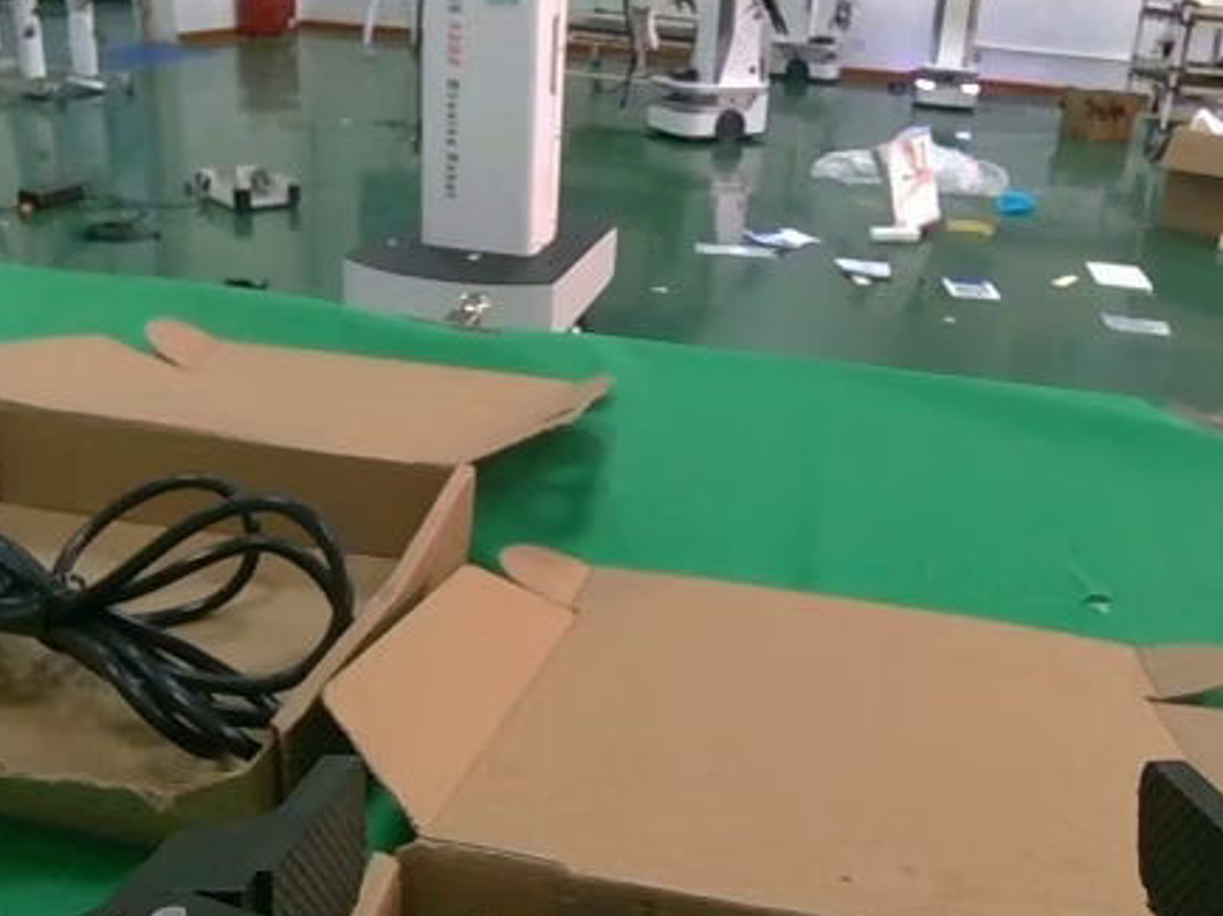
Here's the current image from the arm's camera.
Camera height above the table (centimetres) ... 28.7
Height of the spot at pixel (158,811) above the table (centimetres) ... 3.5
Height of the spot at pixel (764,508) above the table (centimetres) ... 0.0
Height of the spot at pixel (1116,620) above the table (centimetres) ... 0.0
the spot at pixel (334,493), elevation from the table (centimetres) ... 2.9
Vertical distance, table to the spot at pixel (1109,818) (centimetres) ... 2.5
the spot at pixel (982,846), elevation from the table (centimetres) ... 3.4
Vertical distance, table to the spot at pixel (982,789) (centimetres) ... 2.6
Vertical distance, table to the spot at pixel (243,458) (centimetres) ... 4.0
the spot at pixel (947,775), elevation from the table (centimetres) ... 2.6
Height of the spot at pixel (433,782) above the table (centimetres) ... 5.1
